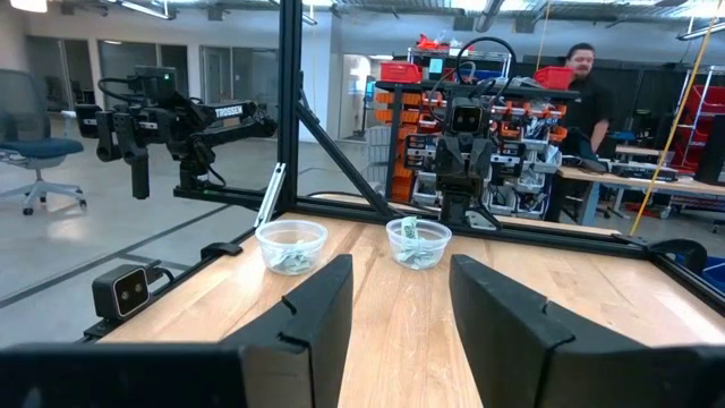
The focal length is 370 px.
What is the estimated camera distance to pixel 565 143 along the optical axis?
2287 millimetres

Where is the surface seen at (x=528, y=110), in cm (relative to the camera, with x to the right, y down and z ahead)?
(90.6, -52.8, 201.5)

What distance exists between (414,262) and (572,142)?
2.153m

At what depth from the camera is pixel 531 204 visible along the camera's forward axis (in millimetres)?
2181

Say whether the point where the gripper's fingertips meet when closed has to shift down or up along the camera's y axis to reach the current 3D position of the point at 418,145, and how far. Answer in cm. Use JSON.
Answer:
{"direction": "up", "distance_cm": 12.0}

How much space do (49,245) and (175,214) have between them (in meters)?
0.922

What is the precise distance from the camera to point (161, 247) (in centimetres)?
253.9

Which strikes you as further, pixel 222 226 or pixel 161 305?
pixel 222 226

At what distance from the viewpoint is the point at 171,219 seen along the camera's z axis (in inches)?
121.52

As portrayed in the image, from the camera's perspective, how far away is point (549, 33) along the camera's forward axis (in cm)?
456.4

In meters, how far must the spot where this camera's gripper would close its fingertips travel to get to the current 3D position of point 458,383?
0.287

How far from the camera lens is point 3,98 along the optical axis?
2.935 meters

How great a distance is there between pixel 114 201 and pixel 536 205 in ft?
11.831

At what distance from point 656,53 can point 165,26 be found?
6.464 meters

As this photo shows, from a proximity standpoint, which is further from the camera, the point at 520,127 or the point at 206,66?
the point at 206,66

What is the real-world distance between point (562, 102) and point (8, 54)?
21.568ft

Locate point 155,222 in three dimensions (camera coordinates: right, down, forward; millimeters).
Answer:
(-1726, 138, 3001)

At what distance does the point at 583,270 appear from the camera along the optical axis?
616 millimetres

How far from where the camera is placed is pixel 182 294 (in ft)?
1.485

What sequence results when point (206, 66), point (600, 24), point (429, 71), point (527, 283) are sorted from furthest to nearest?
1. point (206, 66)
2. point (600, 24)
3. point (429, 71)
4. point (527, 283)

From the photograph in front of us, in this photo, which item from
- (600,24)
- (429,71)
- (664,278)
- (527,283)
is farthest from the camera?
(600,24)

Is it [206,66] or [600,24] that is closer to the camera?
[600,24]

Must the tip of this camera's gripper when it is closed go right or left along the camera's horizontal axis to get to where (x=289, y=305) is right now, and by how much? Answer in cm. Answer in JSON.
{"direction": "left", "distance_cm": 2.5}

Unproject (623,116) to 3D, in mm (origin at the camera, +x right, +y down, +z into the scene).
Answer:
(2567, -891, 3593)

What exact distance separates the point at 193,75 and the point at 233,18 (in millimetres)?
991

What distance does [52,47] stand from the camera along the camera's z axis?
5.072 m

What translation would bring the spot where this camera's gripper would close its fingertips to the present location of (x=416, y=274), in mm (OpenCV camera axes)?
(68, 86, 447)
